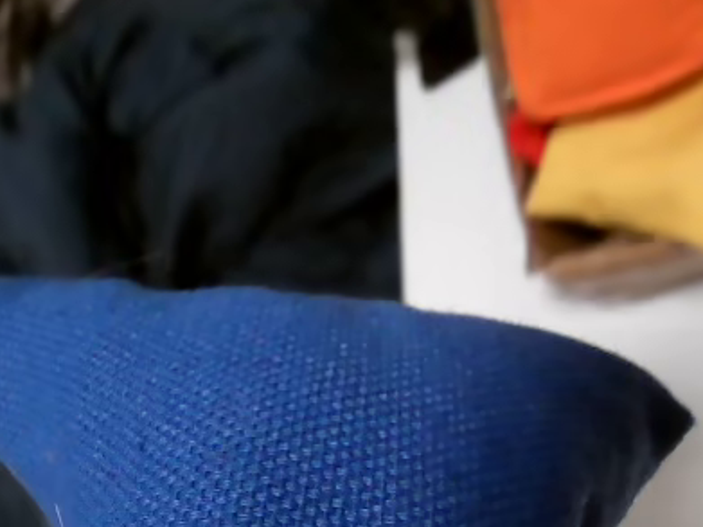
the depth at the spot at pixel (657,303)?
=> 32.1 centimetres.
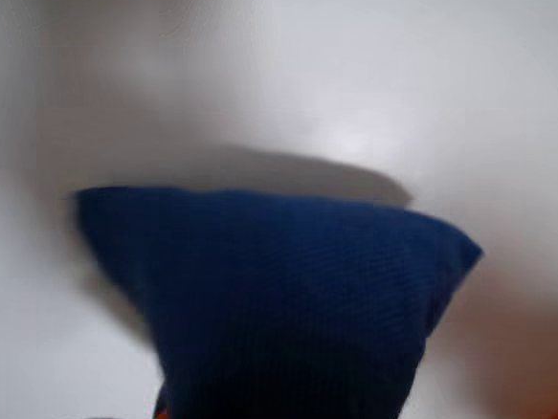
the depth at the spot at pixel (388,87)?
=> 11.5 centimetres.
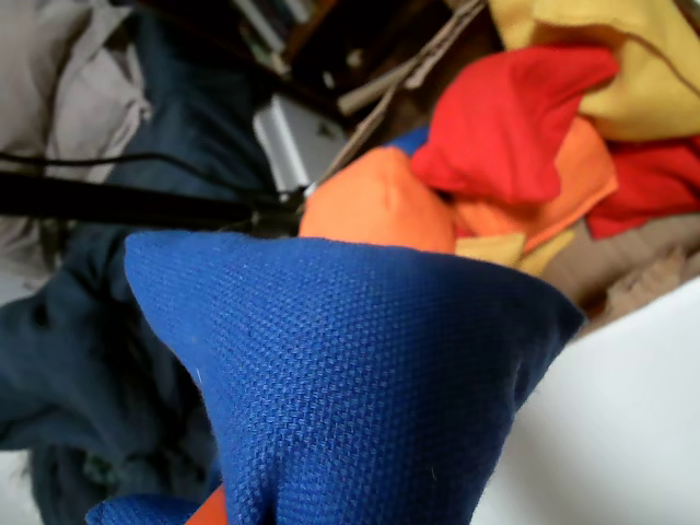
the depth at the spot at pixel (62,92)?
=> 68.0 centimetres.
